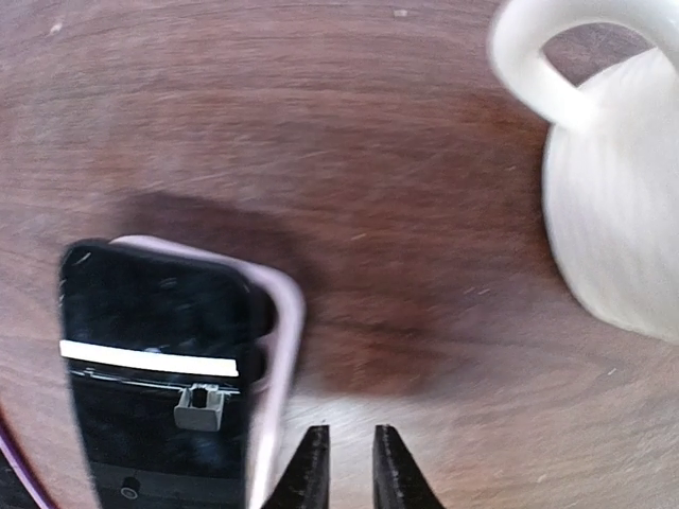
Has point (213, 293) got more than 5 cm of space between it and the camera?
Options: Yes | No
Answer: Yes
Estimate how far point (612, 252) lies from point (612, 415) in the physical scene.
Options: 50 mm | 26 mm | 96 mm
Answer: 96 mm
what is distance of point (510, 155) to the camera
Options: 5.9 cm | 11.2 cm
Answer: 11.2 cm
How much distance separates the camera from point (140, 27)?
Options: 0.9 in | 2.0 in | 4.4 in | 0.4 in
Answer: 4.4 in
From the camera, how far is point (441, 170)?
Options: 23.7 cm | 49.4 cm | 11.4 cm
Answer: 11.4 cm
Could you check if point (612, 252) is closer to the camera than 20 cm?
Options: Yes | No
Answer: Yes
